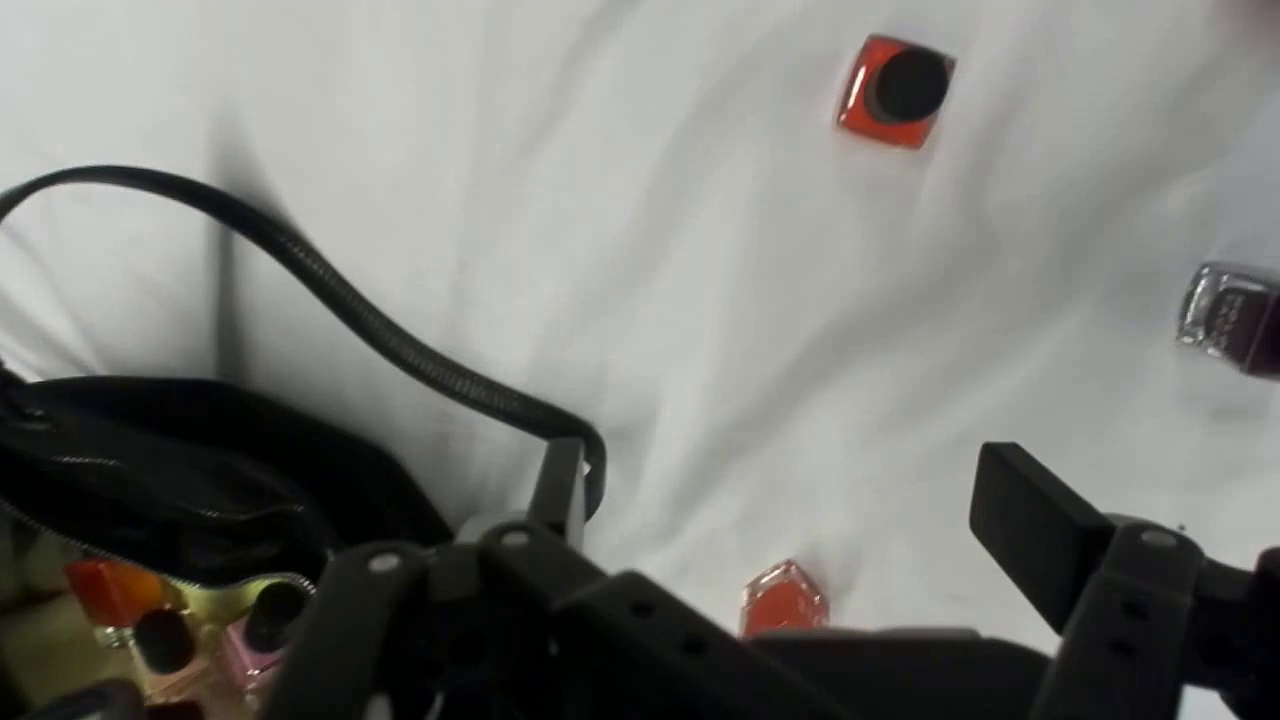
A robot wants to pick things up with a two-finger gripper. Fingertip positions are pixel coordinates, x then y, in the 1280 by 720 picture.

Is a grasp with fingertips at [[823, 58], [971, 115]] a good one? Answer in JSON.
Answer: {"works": true}

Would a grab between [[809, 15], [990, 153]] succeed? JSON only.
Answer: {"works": true}

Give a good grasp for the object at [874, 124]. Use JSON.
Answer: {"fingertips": [[863, 12], [926, 162]]}

